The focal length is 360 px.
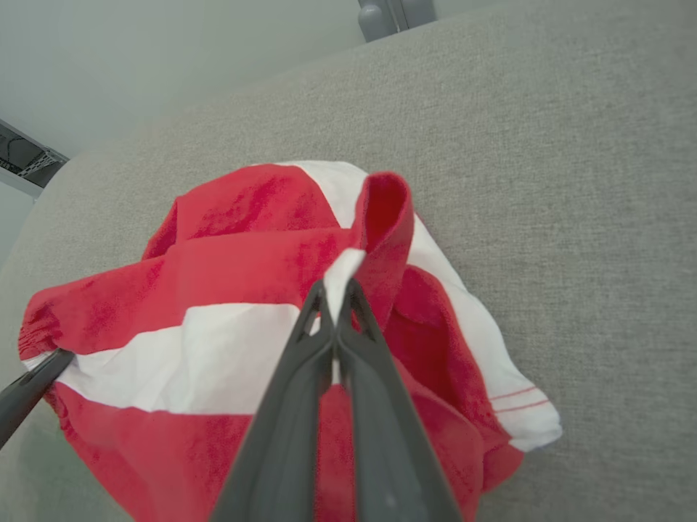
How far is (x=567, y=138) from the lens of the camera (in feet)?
0.609

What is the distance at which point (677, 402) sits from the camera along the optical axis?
0.131 m

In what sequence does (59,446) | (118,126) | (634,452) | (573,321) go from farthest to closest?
(118,126) → (59,446) → (573,321) → (634,452)

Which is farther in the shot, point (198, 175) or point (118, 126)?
point (118, 126)

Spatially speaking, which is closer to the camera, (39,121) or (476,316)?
(476,316)

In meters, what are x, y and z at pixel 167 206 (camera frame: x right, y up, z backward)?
(-0.155, 0.047, -0.294)

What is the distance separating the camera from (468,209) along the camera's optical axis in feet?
0.619

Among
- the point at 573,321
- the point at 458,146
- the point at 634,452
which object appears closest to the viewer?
the point at 634,452

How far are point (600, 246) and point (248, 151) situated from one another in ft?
0.784

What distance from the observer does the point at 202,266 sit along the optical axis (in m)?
0.154

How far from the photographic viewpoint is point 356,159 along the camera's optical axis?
0.233 meters

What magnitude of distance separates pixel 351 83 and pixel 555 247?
19.4cm

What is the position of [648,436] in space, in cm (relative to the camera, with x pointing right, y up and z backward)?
(10.6, -6.2, -13.0)

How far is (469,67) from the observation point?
23.4 centimetres

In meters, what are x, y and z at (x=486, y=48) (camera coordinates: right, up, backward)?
(0.090, 0.139, -0.238)

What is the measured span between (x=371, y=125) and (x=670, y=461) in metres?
0.220

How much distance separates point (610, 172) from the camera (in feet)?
0.560

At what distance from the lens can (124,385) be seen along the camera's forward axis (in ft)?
0.593

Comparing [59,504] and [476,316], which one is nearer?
[476,316]

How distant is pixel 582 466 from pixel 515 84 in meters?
0.195

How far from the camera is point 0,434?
0.181 metres

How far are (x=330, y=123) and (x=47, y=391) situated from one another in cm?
26.0

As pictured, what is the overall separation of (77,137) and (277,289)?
3.552ft
